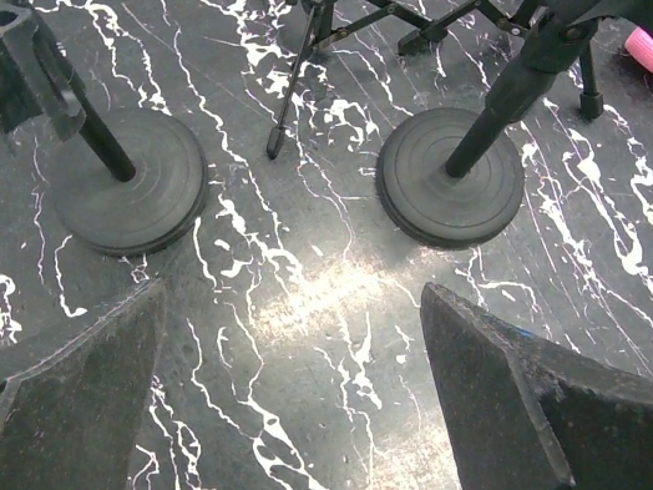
> What is the Euclidean distance from the gripper fingertips to the stand at (128, 186) (centimetres)?
23.8 cm
> How far must the end effector move forward until its tips are level with the pink microphone (centimetres)?
27.3 cm
> Does the pink microphone lie on the left-hand or right-hand side of the gripper?
Right
